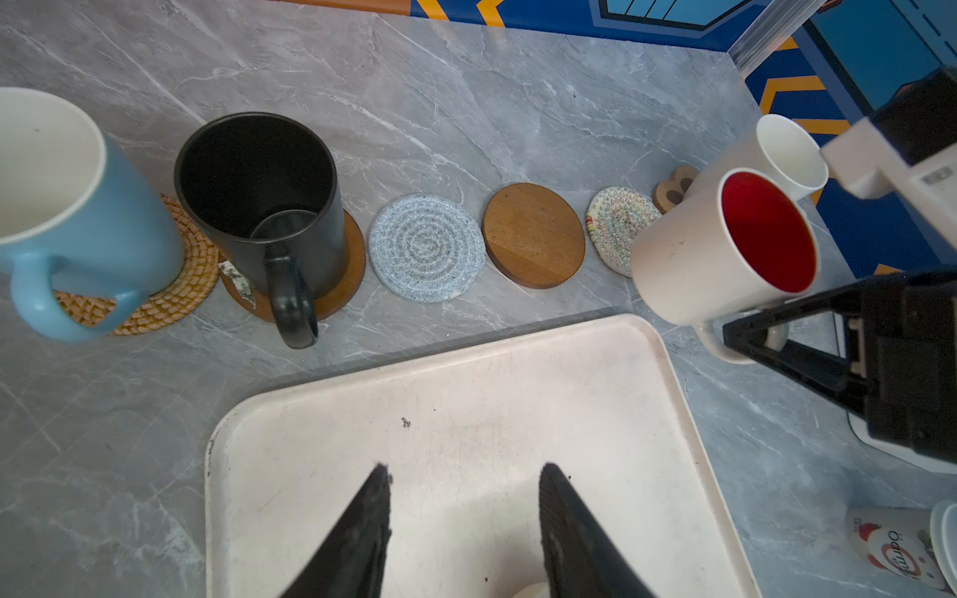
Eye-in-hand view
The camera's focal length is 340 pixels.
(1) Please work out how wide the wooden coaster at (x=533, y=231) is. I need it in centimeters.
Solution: The wooden coaster at (x=533, y=231): about 10.8 cm.
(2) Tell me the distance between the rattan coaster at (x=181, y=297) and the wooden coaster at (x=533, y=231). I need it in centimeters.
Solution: Roughly 29.9 cm in a straight line.
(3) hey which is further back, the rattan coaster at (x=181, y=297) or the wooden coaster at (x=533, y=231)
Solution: The wooden coaster is farther.
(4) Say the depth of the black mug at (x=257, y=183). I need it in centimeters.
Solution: The depth is 23.9 cm.
